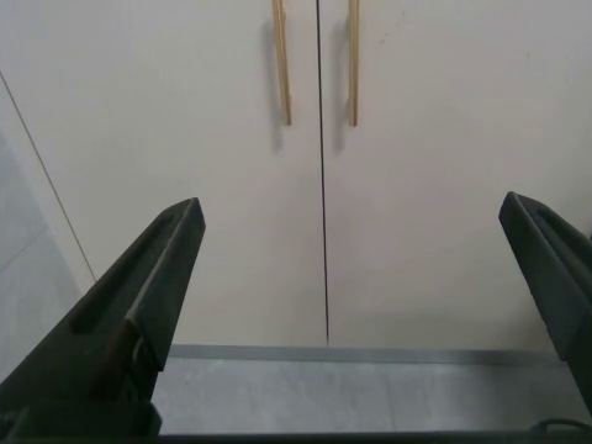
Question: Compute the depth of the gold bar handles seen at <283, 62> in camera coordinates. Tell me briefly.
Answer: The depth of the gold bar handles seen at <283, 62> is 440 millimeters.

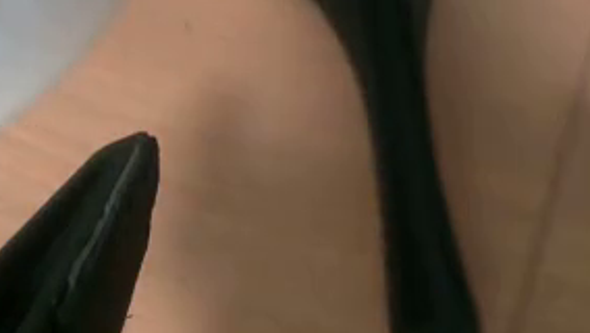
Question: Compute the depth of the spoon seen at <389, 107> in camera coordinates. Tell me briefly.
Answer: The depth of the spoon seen at <389, 107> is 174 millimeters.

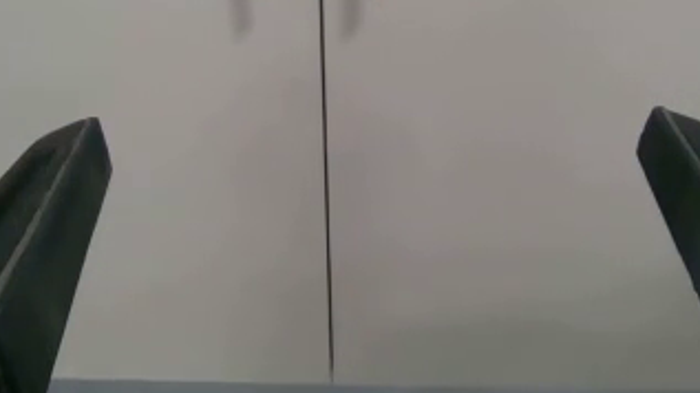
Question: Compute the depth of the point at <515, 250> in camera coordinates. Tell me briefly.
Answer: The depth of the point at <515, 250> is 647 millimeters.

